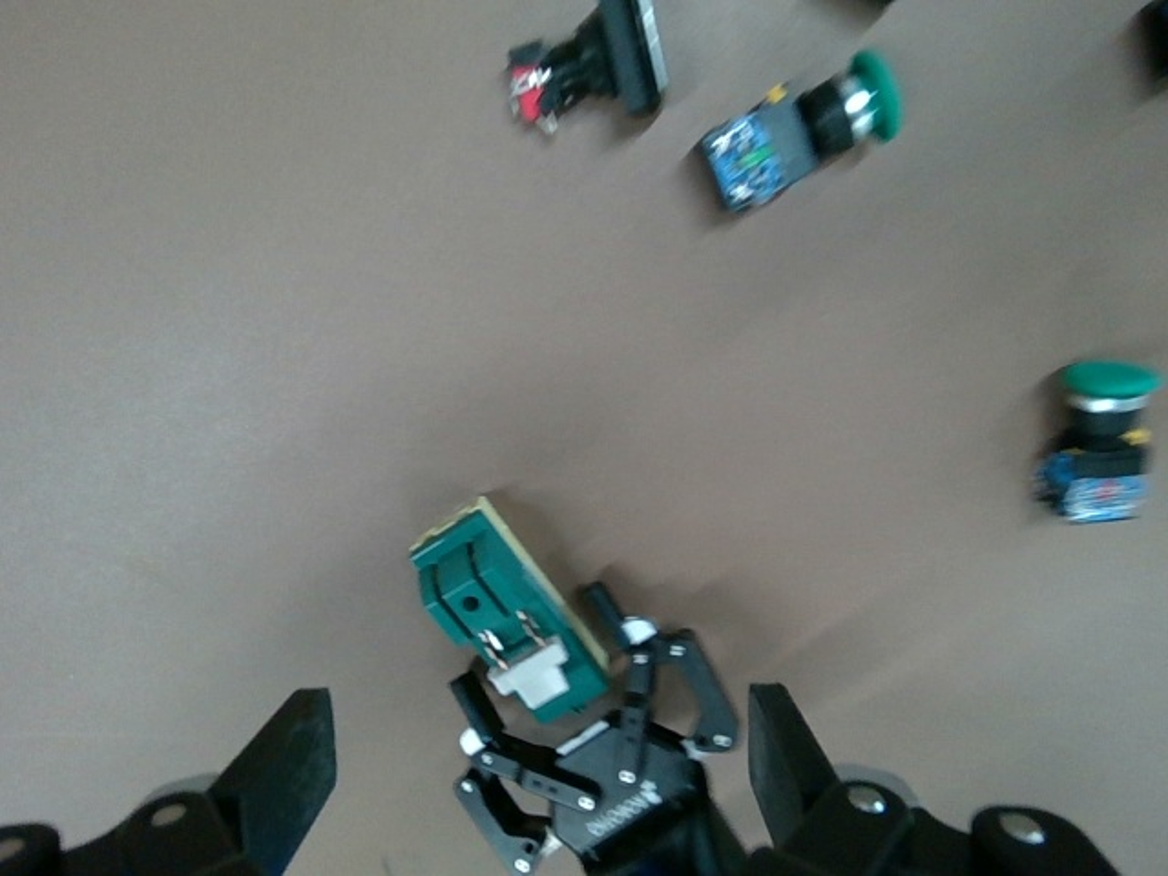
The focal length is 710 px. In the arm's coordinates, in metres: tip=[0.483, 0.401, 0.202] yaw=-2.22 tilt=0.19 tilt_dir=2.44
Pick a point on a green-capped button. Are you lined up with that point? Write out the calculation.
Green-capped button: pixel (1097, 378)
Where the gripper would land: (566, 436)
Gap right in the picture ≈ 0.252 m
Gap up in the picture ≈ 0.032 m
Picture right, in the arm's axes = (cos(yaw), sin(yaw)) = (cos(-2.22), sin(-2.22)) = (-0.605, -0.797)
Picture up, in the arm's axes = (-sin(yaw), cos(yaw)) = (0.797, -0.605)
Move = gap right * picture right + gap up * picture up = 0.252 * (-0.605, -0.797) + 0.032 * (0.797, -0.605) = (-0.127, -0.220) m
New position = tip + move = (0.483, 0.401) + (-0.127, -0.220) = (0.356, 0.181) m
Distance to move = sqrt((-0.127)^2 + (-0.220)^2) = 0.254 m
Lined up (within 0.02 m)? 0.254 >= 0.02, so no
